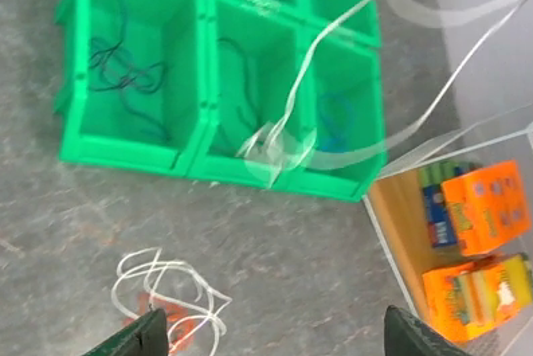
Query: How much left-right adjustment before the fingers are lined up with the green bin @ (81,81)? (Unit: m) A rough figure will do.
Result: 0.16 m left.
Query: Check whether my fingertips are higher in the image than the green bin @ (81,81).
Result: No.
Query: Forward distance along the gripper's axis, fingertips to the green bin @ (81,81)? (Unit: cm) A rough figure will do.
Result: About 30 cm.
